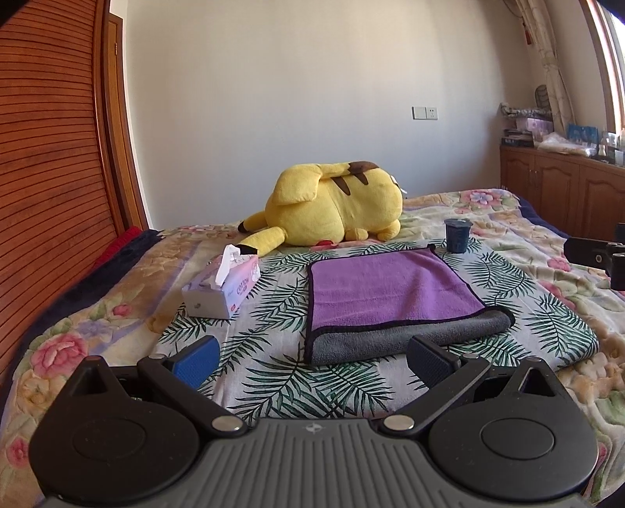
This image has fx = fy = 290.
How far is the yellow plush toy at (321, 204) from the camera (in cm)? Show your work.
Real size ≈ 21.0 cm
Edge pixels: (317, 163), (325, 241)
Size in the image = sqrt((325 - 317)^2 + (241 - 163)^2) = 78 px
Distance = focal length * real size / size in the image = 290 * 21.0 / 78 = 78.1 cm
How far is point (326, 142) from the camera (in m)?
1.581
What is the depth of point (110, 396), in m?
0.060
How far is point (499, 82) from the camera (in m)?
1.354
